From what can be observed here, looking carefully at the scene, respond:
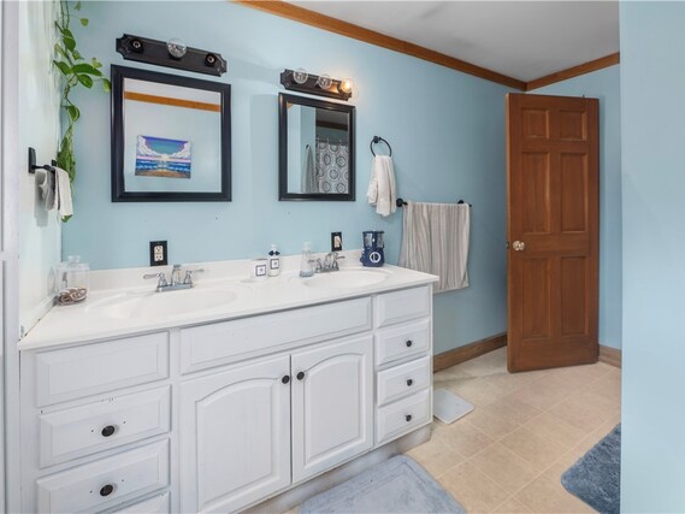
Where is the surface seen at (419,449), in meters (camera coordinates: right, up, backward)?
(0.40, -1.00, -1.76)

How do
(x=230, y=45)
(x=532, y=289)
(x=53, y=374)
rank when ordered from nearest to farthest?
(x=53, y=374) < (x=230, y=45) < (x=532, y=289)

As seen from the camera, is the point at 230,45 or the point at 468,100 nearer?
the point at 230,45

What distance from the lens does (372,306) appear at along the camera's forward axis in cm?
154

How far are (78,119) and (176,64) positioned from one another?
49 centimetres

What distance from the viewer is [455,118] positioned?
2.60 meters

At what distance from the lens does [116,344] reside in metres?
1.03

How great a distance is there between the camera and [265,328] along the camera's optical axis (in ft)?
4.17

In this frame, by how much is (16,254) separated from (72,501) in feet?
2.40

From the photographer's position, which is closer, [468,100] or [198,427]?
[198,427]

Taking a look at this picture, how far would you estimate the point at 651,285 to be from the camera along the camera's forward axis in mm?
838

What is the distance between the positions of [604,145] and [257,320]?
2968 millimetres

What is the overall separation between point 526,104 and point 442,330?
1.79 m

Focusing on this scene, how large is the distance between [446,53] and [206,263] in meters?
2.22

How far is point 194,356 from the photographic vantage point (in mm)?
1145

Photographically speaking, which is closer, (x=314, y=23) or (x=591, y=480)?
(x=591, y=480)

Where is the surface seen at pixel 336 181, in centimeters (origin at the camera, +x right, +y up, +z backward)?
(-3, 46, -206)

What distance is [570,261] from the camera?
259 cm

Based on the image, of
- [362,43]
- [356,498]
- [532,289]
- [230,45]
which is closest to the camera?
[356,498]

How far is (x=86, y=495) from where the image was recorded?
1026mm

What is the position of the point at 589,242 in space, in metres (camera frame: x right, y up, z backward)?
(1.91, 0.11, -2.59)

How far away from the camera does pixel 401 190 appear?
235 centimetres

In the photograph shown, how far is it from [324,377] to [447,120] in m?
2.10
